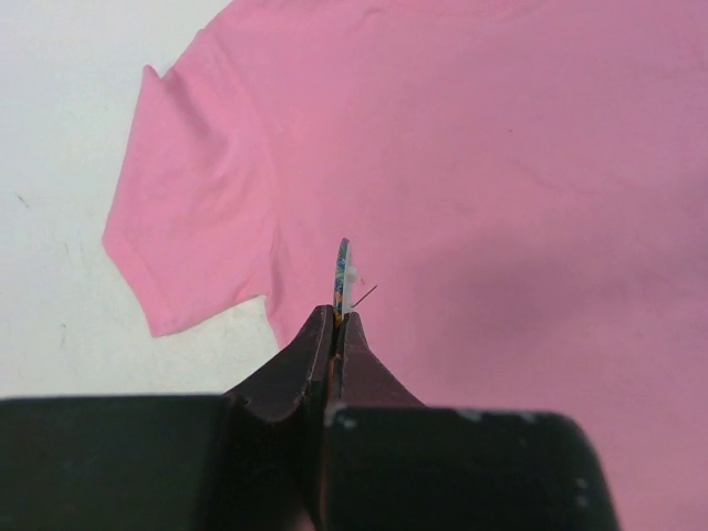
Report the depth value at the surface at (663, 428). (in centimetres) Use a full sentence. From the viewpoint of this photo, the surface at (663, 428) is 27.7 cm away.
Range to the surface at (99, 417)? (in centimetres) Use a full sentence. Looking through the camera, the surface at (99, 417) is about 3.3 cm away.
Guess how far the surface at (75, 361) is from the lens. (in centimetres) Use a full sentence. From the viewpoint of this photo, the surface at (75, 361) is 37.2 cm away.
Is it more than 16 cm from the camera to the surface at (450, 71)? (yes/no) Yes.
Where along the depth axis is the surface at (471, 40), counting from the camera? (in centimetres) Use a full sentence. The surface at (471, 40) lies at roughly 29.0 cm from the camera.
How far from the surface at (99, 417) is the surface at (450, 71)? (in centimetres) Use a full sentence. Measured in 3D, the distance from the surface at (450, 71) to the surface at (99, 417) is 31.2 cm.
